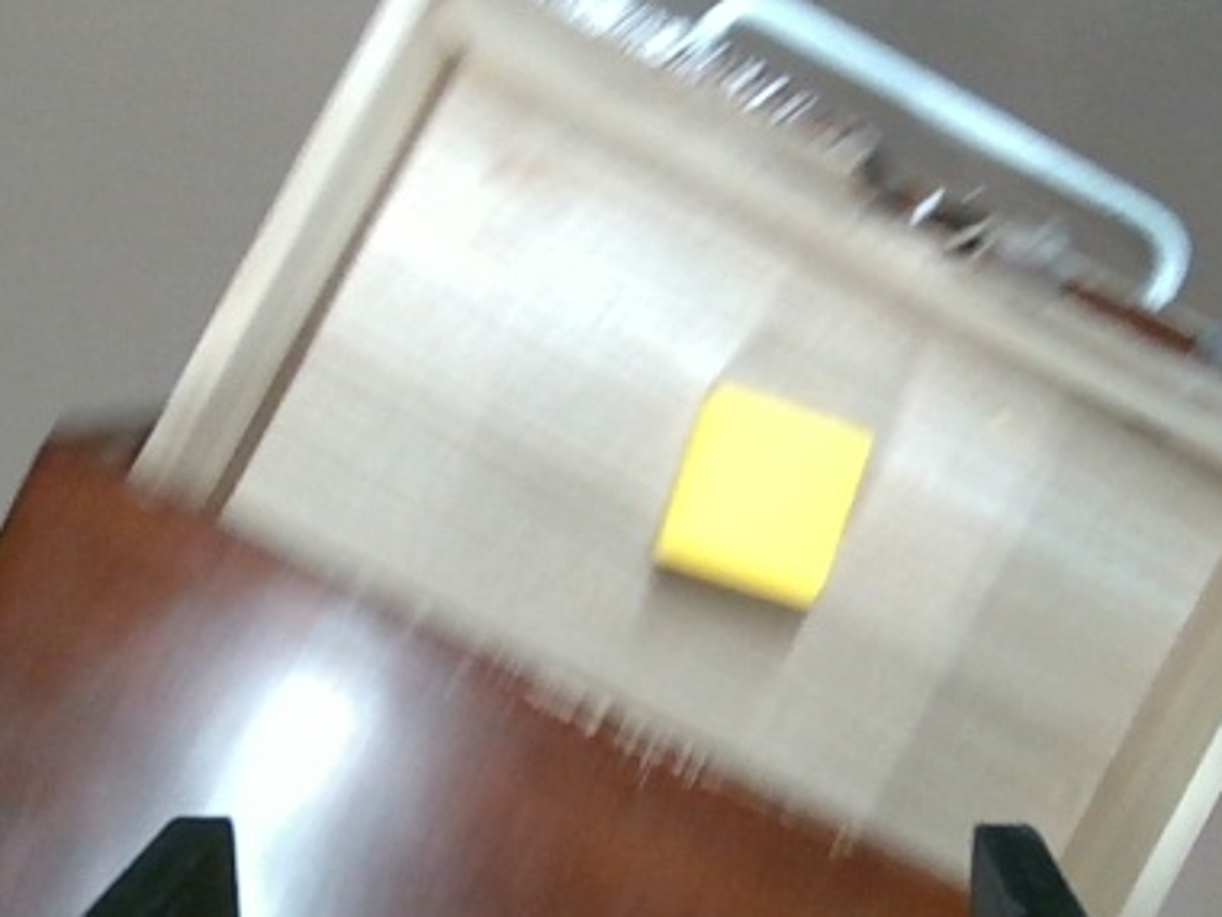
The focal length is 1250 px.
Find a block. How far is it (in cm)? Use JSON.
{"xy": [763, 497], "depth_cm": 36.4}
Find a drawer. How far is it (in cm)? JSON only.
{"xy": [512, 345], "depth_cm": 40.1}
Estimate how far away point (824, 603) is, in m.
0.406
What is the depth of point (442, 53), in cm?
38.1
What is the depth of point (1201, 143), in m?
0.521
